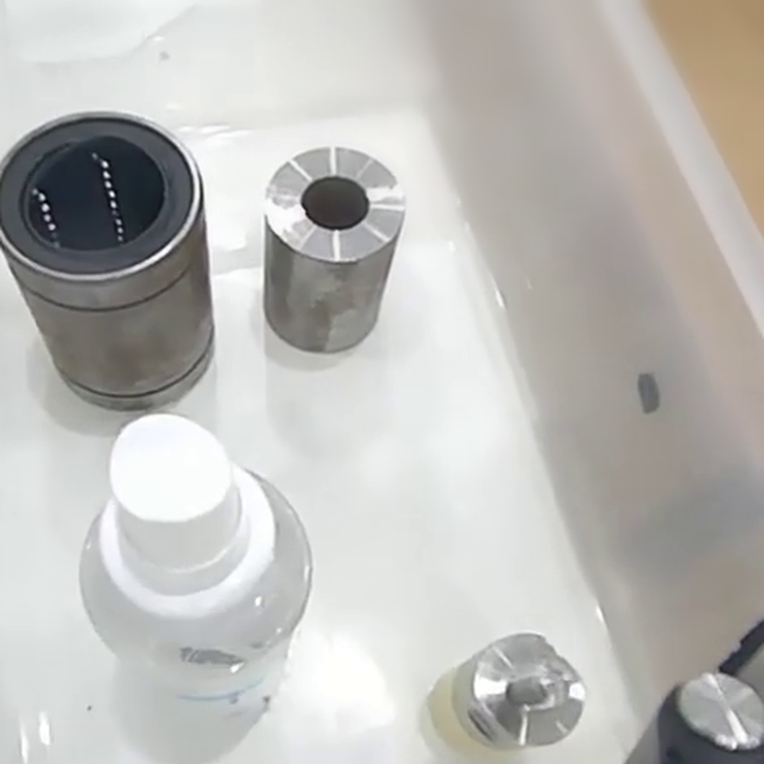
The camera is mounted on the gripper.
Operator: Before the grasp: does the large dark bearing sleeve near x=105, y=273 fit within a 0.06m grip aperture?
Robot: yes
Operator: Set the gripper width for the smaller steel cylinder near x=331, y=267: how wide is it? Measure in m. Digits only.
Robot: 0.035
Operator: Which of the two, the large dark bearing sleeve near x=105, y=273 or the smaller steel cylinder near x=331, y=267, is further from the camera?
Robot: smaller steel cylinder
